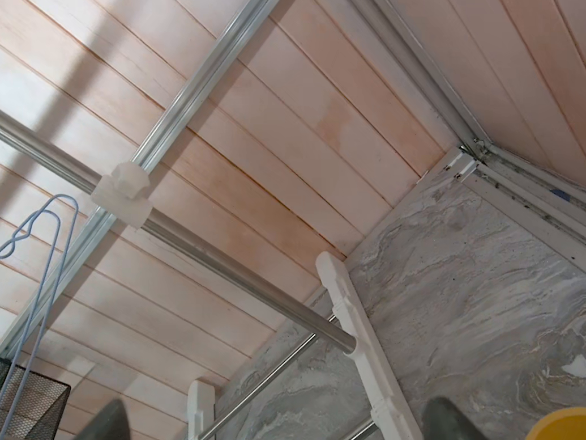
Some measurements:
Estimate how far from the lens point (312, 88) is. Report lengths in cm. Roughly is fine. Return JSON. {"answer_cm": 56}
What's the z-distance of point (302, 186) from the camera in cm? Roughly is fine. Return JSON. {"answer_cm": 63}
Tell me the distance between the camera and point (411, 295). Report lengths in cm. Roughly is fine. Return JSON. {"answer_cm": 55}
Is point (486, 25) at a shallower depth than point (366, 168)? Return JSON. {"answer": true}
Give me the range from the camera to point (533, 208). Report lengths in cm. Roughly is fine. Return JSON. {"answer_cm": 50}
camera to point (509, 416) distance pls
Report lengths in cm. Roughly is fine. Return JSON. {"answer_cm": 39}
How far from point (411, 295) is point (312, 88) in cm? Roughly is fine. Return JSON. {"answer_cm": 31}
